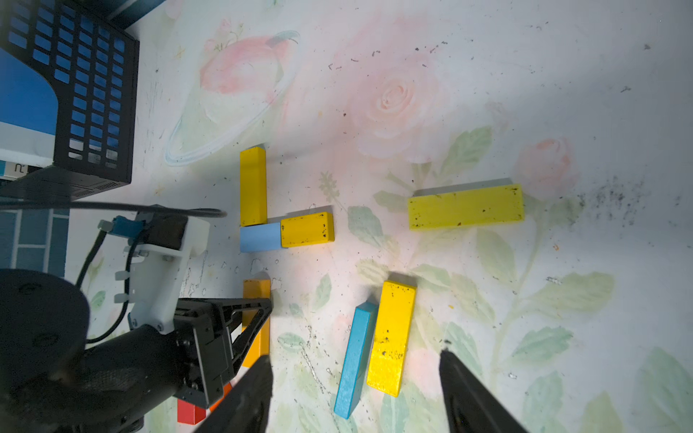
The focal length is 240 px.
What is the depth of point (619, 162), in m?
0.183
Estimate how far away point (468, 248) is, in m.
0.216
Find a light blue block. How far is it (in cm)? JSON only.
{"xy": [261, 238], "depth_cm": 28.4}
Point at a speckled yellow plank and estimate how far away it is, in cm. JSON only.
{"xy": [311, 229], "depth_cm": 26.0}
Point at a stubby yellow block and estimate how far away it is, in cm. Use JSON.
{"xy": [398, 296], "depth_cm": 22.1}
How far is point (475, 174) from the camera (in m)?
0.220
